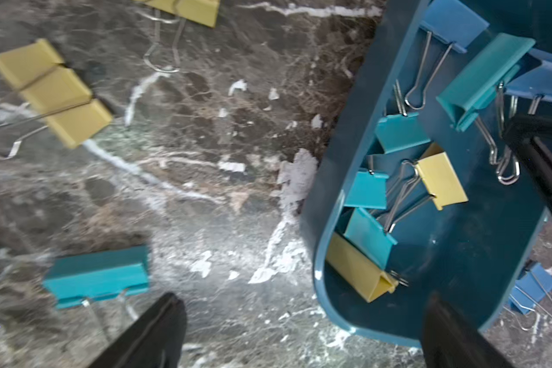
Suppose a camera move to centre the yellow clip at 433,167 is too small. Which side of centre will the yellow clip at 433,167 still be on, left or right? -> Right
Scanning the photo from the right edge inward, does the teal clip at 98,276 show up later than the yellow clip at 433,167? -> Yes
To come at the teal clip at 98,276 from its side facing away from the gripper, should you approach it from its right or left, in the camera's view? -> Left
